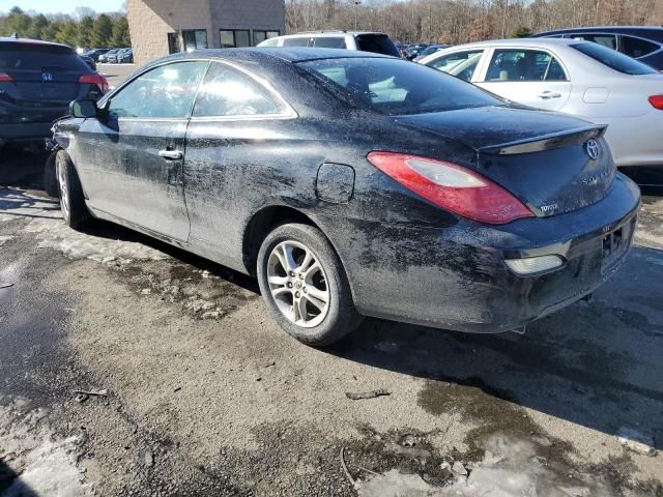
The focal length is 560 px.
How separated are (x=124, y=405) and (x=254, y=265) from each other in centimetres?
112

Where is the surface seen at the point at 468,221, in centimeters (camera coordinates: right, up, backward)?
(58, 12, -237)

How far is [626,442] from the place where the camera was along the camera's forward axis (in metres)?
2.36

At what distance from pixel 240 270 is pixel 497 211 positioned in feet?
5.64

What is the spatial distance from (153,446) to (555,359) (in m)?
2.05

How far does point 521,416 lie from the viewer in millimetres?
2545

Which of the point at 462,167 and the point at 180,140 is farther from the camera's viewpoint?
the point at 180,140

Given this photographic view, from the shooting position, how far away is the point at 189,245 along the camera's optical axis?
12.3ft

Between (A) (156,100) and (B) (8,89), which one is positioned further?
(B) (8,89)

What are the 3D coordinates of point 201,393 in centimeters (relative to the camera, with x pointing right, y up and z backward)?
(-63, -71, -274)

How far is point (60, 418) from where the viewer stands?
2.56 meters

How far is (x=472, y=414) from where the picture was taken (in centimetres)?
256

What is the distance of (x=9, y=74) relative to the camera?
678 cm

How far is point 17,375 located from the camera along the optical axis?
2.91 metres

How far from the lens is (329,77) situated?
3143 mm

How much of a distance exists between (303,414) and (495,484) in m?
0.89

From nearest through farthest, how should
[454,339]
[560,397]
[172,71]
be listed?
1. [560,397]
2. [454,339]
3. [172,71]

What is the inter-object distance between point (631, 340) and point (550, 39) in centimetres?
451

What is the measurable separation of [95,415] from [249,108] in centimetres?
182

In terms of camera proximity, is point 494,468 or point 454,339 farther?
point 454,339

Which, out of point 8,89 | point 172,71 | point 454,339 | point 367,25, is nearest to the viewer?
point 454,339

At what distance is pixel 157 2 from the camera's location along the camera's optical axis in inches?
1242

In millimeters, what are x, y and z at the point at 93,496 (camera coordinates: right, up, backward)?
(-892, -930, -2109)
